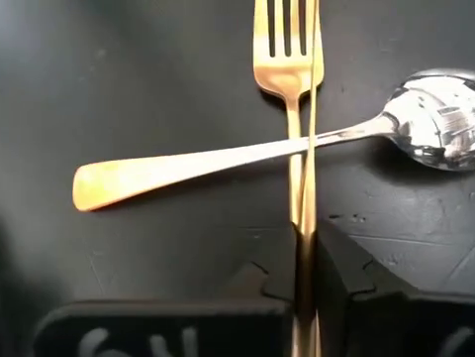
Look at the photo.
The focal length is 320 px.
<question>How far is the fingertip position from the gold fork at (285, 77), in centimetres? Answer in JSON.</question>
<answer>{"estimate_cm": 5.6}</answer>
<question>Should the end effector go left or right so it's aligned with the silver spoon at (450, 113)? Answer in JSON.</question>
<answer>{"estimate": "right"}</answer>
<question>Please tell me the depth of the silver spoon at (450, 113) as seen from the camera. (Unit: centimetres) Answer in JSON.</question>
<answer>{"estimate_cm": 10.2}</answer>
